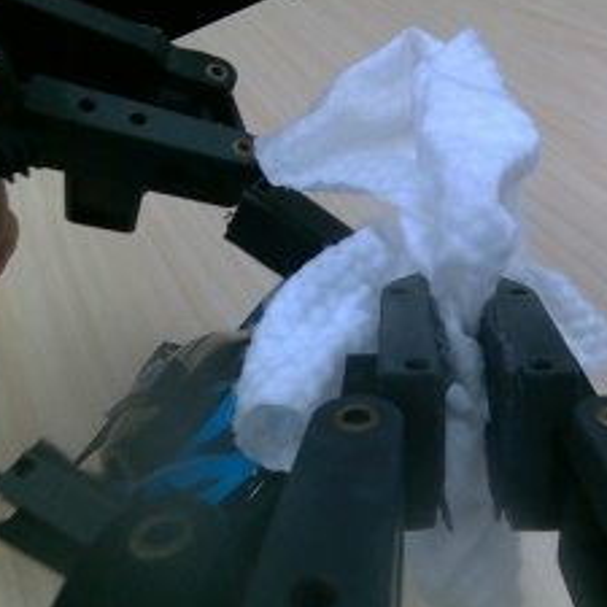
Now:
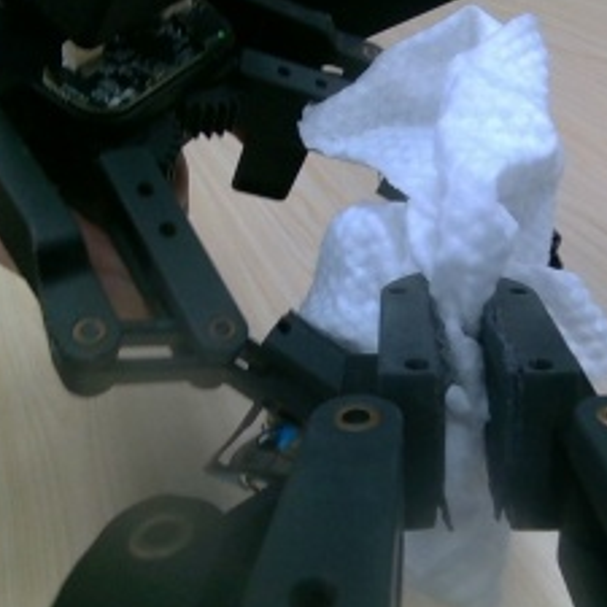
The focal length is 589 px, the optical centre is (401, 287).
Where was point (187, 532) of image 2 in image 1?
on the gripper
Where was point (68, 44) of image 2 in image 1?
out of view
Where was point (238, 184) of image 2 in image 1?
moved
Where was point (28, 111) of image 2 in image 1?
out of view
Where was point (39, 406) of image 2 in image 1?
out of view
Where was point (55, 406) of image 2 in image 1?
out of view
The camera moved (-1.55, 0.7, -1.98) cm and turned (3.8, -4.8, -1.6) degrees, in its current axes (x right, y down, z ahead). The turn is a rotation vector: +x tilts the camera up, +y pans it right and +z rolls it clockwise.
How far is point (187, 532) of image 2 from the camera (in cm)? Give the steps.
Same point in image 1: it moves with the camera, so can't triangulate
Depth ~ 5.3 cm
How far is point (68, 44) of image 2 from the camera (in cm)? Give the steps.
Same point in image 1: out of view, so can't triangulate
Depth ~ 11.9 cm
